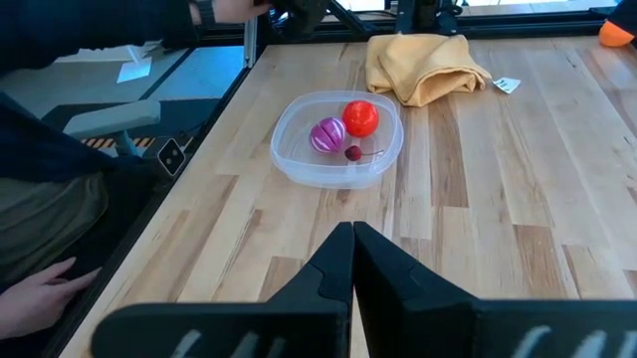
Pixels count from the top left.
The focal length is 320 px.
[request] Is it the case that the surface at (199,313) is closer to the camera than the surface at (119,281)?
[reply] Yes.
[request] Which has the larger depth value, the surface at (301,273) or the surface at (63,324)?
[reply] The surface at (63,324).
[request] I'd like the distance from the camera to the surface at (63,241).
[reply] 18.1 inches.
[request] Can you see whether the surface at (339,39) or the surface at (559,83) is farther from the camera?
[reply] The surface at (339,39).
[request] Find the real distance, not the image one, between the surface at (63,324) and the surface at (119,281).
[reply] 2.4 inches.
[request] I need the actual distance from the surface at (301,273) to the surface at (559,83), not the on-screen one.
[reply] 25.9 inches.
